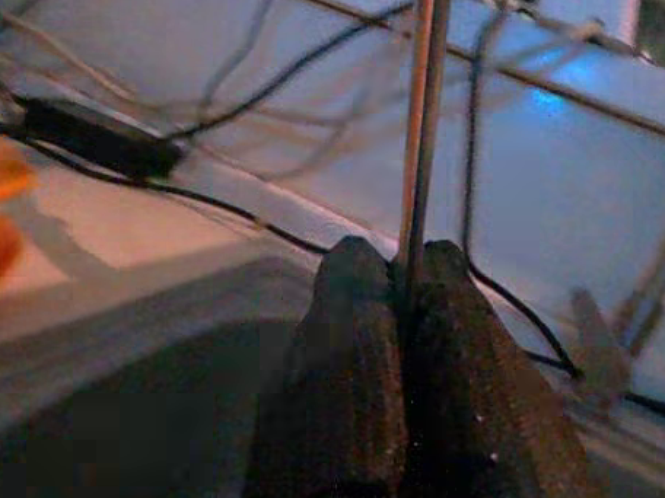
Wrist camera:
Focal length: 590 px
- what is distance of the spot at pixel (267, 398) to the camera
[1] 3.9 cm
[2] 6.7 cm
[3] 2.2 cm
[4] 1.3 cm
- 2
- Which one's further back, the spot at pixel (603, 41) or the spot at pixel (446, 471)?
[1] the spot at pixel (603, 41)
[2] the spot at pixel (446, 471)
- 1
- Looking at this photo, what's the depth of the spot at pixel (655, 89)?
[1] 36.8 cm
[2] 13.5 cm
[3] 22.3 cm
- 1
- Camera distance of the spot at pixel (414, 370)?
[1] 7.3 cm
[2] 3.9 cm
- 1
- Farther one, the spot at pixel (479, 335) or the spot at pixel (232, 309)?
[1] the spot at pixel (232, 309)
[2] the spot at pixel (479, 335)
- 1
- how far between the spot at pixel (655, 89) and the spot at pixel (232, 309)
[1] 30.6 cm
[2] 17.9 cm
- 1
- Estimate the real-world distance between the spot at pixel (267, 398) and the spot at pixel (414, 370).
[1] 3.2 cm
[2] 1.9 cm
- 2
